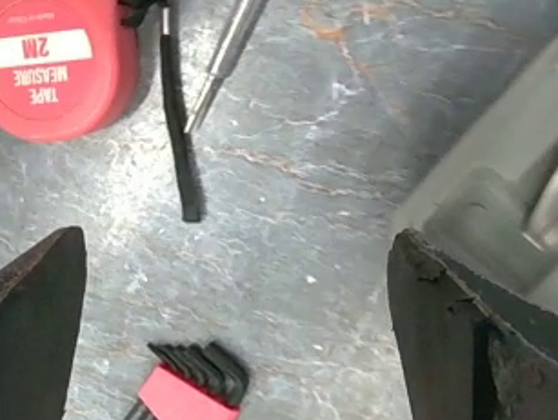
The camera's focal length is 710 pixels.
which nearer the case located at (x=482, y=184) vs the hex keys located at (x=182, y=404) ... The case
the case located at (x=482, y=184) → the hex keys located at (x=182, y=404) length ... 5.5 in
point (x=331, y=195) observed depth ... 9.9 in
distance camera to point (x=362, y=206) ... 9.9 in
point (x=73, y=24) camera depth ... 9.2 in
